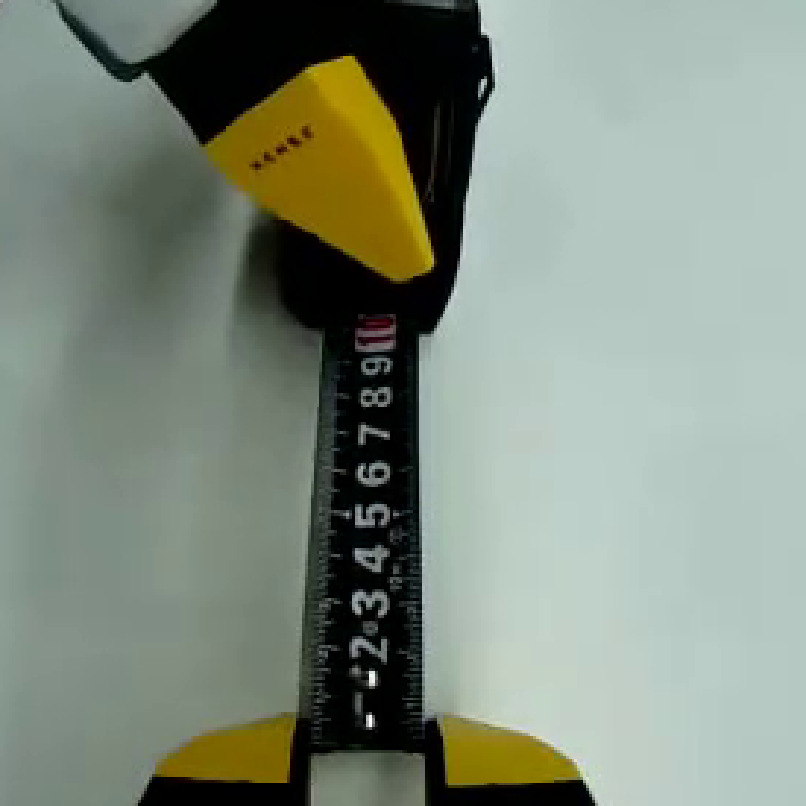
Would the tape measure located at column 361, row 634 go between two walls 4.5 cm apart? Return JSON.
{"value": true}
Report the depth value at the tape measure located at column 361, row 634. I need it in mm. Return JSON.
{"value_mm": 116}
